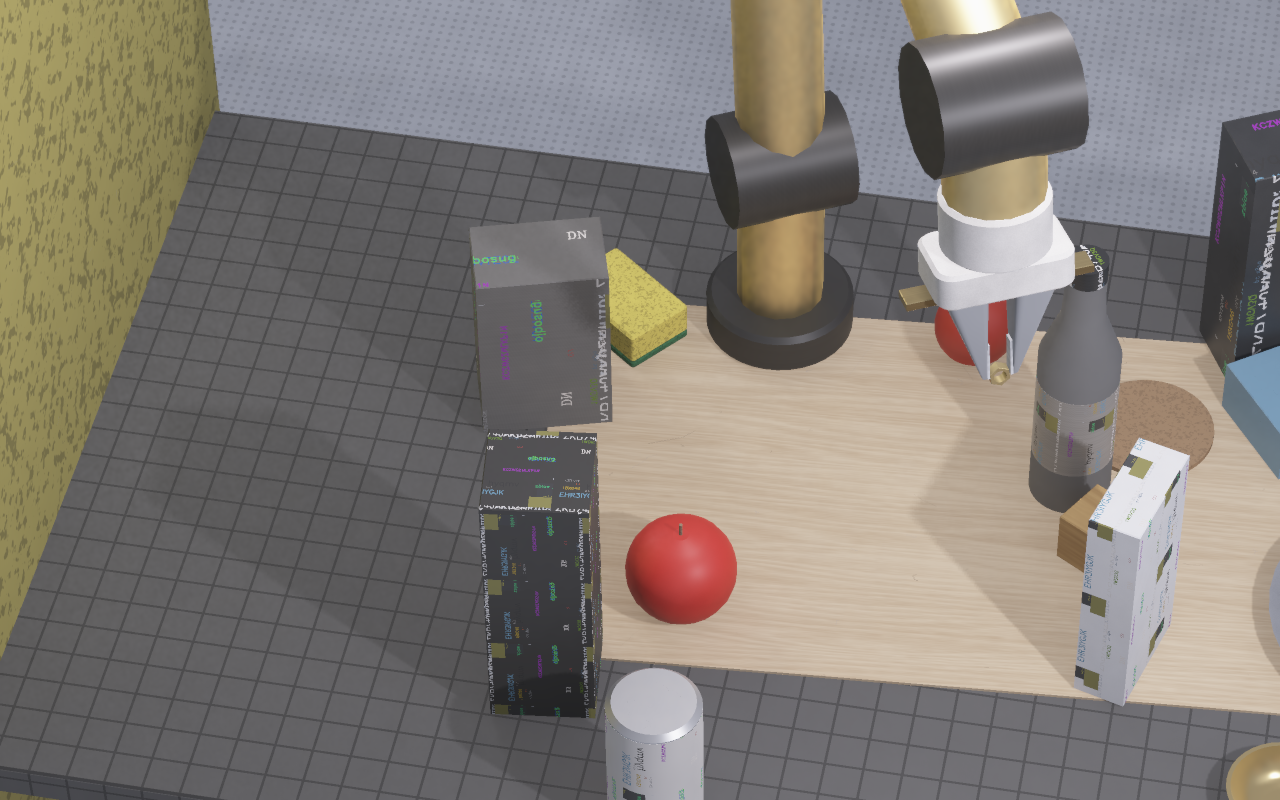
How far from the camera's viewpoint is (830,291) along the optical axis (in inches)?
132.02

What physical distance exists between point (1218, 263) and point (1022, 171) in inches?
24.77

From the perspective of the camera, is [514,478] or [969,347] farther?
[514,478]

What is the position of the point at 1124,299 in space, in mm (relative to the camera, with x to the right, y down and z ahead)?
(371, -77, 3396)

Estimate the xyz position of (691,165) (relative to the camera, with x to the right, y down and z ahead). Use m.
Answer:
(0.055, -0.250, 4.725)

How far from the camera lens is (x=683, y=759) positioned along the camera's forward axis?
2.969 m

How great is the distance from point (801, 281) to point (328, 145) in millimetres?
443

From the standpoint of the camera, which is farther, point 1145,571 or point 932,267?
point 1145,571

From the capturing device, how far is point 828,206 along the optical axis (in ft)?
10.683

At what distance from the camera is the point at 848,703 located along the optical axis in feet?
10.241

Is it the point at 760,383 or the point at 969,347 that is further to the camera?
the point at 760,383

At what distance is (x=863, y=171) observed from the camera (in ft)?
15.469

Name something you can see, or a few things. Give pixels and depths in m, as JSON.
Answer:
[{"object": "sponge", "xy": [641, 311], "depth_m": 3.344}, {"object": "box", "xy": [1130, 571], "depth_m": 3.012}]

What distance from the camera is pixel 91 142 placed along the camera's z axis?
126.54 inches

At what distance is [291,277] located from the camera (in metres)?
3.424

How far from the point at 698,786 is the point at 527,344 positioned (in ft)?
1.315

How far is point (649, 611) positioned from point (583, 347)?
0.723ft

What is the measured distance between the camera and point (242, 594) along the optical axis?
10.497 feet
